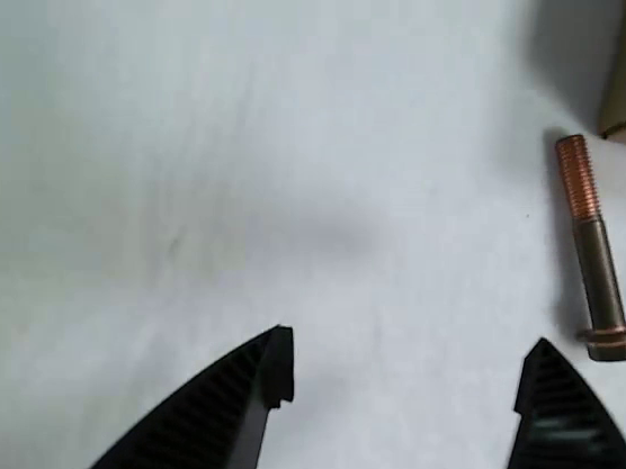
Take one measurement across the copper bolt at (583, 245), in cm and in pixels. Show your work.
True size ~ 6.7 cm
Edge pixels: (557, 162), (621, 360)
Size in pixels = sqrt((621 - 557)**2 + (360 - 162)**2) = 208 px
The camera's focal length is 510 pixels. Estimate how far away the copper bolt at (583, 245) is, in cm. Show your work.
Distance = focal length * true size / size in pixels = 510 * 6.7 / 208 = 16.4 cm
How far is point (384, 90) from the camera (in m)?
0.172
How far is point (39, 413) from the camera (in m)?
0.170
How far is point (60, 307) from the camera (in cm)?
17.0
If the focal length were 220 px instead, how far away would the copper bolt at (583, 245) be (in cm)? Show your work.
Distance = focal length * true size / size in pixels = 220 * 6.7 / 208 = 7.1 cm
